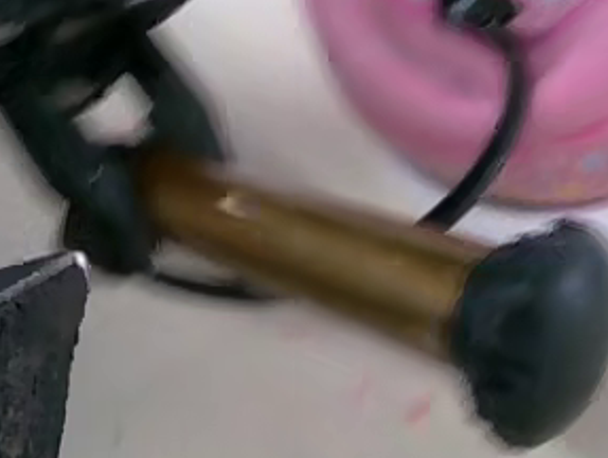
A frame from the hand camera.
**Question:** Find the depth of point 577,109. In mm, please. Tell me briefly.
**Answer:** I'd say 246 millimeters.

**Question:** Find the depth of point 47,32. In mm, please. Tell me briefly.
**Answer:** I'd say 237 millimeters.

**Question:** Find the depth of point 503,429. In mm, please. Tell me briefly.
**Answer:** I'd say 161 millimeters.

